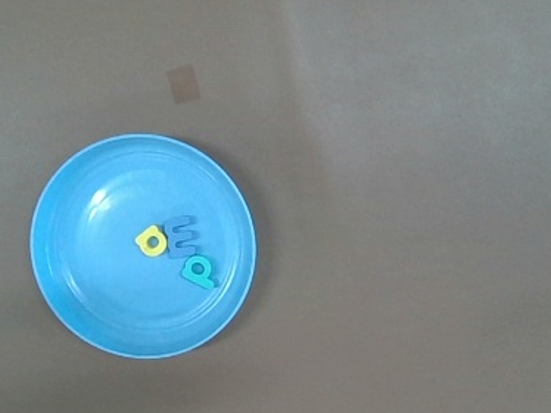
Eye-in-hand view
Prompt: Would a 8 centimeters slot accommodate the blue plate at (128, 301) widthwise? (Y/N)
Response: N

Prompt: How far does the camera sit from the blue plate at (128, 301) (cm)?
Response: 53

